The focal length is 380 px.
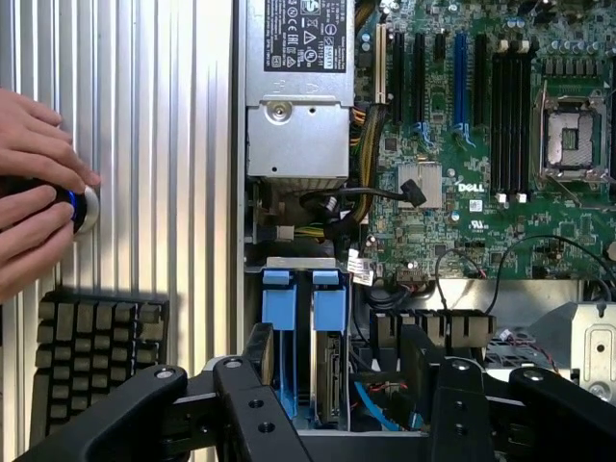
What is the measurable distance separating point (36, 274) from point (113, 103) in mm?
190

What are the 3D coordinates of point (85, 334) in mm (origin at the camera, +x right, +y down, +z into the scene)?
(-221, 99, 372)

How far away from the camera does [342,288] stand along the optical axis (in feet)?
0.819

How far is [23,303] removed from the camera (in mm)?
402

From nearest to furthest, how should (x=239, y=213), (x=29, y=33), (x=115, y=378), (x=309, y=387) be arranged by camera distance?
(x=239, y=213), (x=309, y=387), (x=115, y=378), (x=29, y=33)

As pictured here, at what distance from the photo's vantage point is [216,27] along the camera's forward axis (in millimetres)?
395

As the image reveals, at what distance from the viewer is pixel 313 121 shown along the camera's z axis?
233 mm

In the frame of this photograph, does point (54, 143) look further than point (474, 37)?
No

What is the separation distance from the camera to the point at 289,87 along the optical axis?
0.232 m

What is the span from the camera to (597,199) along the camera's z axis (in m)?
0.388

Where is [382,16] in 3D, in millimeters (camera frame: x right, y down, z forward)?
(75, -218, 375)

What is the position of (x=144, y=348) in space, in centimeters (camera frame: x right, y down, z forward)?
(-16.0, 11.2, 36.9)

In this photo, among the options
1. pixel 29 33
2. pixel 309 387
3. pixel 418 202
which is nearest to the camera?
pixel 309 387

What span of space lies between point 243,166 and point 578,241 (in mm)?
361

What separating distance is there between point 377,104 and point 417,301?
20.2 cm

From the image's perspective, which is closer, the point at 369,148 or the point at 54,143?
the point at 369,148

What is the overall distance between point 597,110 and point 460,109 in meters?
0.144

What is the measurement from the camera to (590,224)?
1.275 ft

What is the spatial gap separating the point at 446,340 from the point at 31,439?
408 millimetres

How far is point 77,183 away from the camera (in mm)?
367

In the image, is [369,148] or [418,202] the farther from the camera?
[418,202]

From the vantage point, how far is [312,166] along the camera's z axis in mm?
234

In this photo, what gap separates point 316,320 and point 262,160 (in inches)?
4.22
